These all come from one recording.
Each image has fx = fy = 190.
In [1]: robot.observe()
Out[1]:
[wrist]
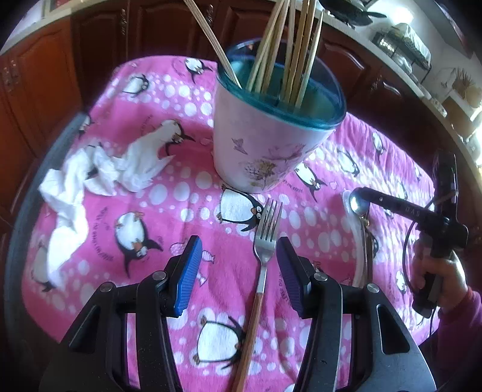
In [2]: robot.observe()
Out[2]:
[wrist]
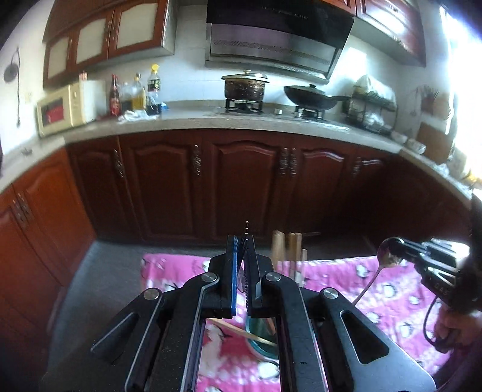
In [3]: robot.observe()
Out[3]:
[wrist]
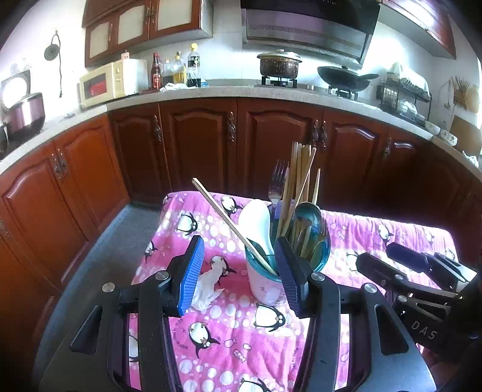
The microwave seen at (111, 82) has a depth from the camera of 86.1 centimetres.
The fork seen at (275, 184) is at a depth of 27.1 centimetres.
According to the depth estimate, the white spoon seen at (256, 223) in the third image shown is 25.1 centimetres from the camera.
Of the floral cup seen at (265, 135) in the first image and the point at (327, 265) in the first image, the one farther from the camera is the point at (327, 265) in the first image.
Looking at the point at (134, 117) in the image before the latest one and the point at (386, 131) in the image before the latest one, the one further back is the point at (386, 131) in the image before the latest one.
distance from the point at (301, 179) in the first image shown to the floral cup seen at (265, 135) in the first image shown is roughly 12.9 centimetres
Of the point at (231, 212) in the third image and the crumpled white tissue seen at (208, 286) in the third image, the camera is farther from the point at (231, 212) in the third image.
